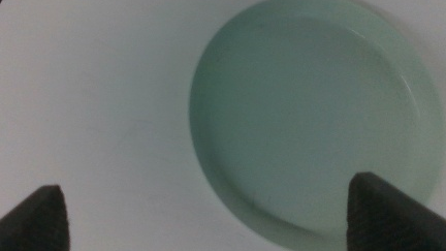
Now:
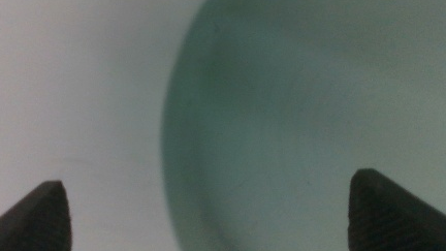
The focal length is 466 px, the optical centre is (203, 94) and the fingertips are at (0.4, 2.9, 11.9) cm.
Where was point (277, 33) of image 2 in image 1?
[253, 61]
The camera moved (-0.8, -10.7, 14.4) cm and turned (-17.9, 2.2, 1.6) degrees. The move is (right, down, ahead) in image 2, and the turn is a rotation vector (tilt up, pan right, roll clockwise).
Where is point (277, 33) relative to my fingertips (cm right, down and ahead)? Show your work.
Same point in image 1: (253, 61)
Lens distortion: small
Corrected for the turn = (253, 61) rotated by (17.9, -2.2, -1.6) degrees = (235, -95)
Parallax in y = -95 − 33 = -128 px
Pixels from centre = -95 − 94 = -189 px
Depth = (focal length × move down − pixels from centre × move ahead) / parallax = (466 × (-10.7) − (-189) × 14.4) / (-128) = (-4986.2 − (-2721.6)) / (-128) = -2264.6 / (-128) = 17.7 cm
Right of the camera = (x − centre x) × depth / focal length = (277 − 203) × 17.7 / 466 = 2.8 cm
Down from the camera = (y − centre y) × depth / focal length = (33 − 94) × 17.7 / 466 = -2.3 cm
From the fingertips = (right, down, depth) − fingertips = (2.8, -2.3, 17.7) − (0.4, 2.9, 11.9) = (2.4, -5.2, 5.8) cm
Would the fingertips close on that exact spot? no
